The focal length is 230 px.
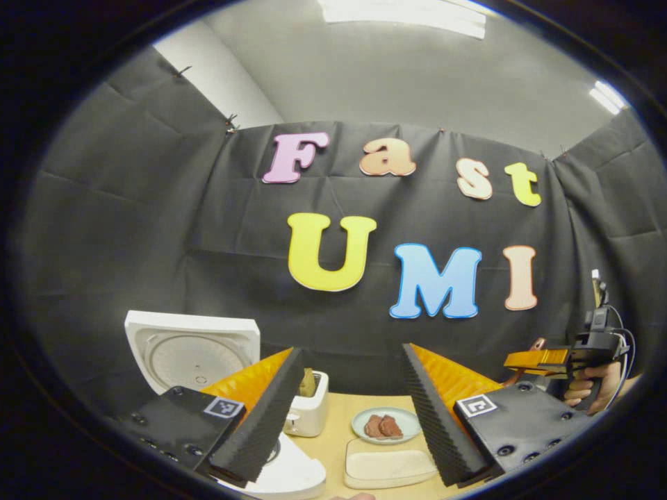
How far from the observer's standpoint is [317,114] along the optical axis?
2460mm

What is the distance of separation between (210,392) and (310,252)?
2.539 ft

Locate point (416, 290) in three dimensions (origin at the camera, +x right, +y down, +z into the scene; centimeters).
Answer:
(29.9, 16.7, 74.8)

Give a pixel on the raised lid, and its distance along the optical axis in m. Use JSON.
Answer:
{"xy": [192, 351], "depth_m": 0.297}

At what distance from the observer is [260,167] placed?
1.000 m

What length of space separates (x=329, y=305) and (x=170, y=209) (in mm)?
846

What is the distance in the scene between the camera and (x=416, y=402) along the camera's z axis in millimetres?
89

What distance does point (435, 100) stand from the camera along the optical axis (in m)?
1.746

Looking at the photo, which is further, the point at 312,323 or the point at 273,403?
the point at 312,323

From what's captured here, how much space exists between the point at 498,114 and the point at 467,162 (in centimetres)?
196.4

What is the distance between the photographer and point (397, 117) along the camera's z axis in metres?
2.218

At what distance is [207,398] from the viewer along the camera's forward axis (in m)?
0.065

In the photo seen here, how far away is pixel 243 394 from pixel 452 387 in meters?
0.104

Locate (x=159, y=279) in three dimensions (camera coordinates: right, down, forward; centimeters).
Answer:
(-74.8, 13.8, 72.5)

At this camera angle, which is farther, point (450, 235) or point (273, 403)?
point (450, 235)

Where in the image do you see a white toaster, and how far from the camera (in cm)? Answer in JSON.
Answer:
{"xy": [308, 411], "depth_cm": 41.5}

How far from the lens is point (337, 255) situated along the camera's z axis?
2.780ft

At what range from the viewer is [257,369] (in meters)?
0.111

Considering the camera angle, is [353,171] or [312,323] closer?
[312,323]

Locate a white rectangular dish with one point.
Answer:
(390,467)
